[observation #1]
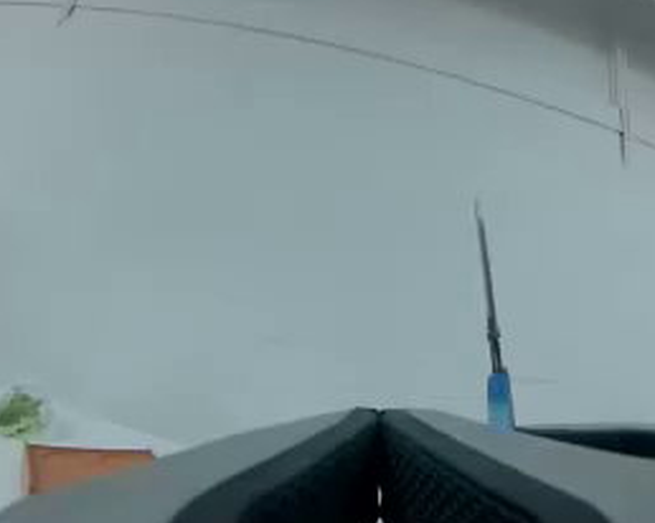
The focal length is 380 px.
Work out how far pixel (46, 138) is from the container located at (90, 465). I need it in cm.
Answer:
125
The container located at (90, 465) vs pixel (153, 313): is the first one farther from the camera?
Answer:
no
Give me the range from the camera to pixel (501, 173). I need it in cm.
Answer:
131
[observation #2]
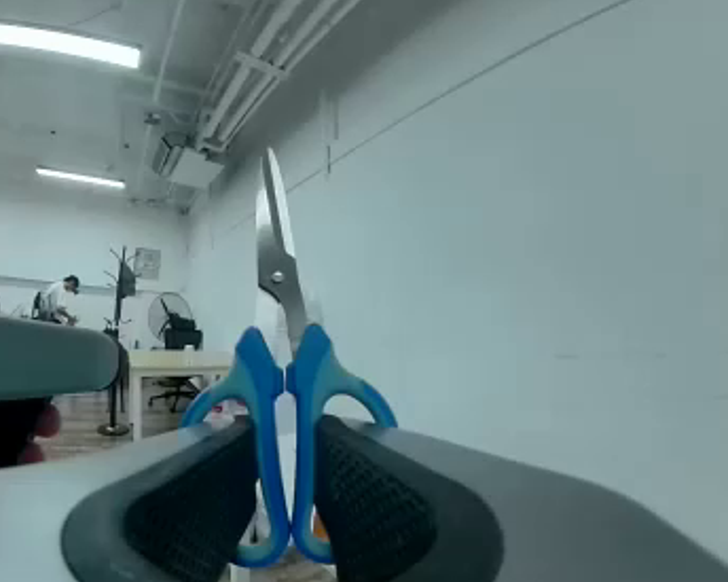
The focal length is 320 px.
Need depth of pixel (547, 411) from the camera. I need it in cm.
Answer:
99
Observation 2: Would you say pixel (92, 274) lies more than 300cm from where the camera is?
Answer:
yes
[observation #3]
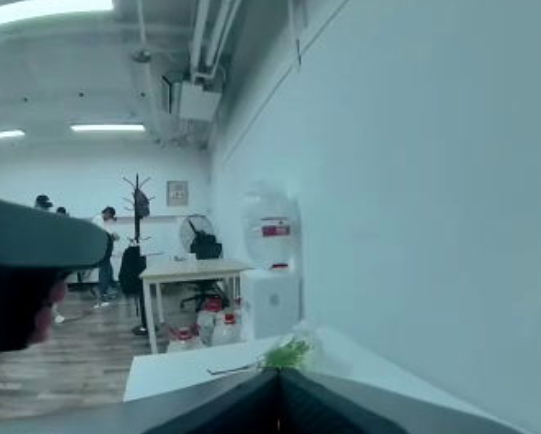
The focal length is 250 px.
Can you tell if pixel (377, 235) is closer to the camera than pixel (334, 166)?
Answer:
yes
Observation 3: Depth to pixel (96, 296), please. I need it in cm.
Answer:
364
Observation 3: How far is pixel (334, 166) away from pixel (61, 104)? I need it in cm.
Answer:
512
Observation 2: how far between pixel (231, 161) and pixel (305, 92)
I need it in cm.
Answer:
185
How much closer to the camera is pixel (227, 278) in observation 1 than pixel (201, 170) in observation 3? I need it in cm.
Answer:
410
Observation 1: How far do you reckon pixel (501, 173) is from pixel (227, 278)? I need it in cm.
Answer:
105
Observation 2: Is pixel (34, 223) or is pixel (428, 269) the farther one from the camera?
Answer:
pixel (34, 223)
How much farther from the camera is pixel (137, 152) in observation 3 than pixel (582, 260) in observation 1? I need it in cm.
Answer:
361
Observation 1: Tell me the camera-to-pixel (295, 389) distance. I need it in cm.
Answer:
120
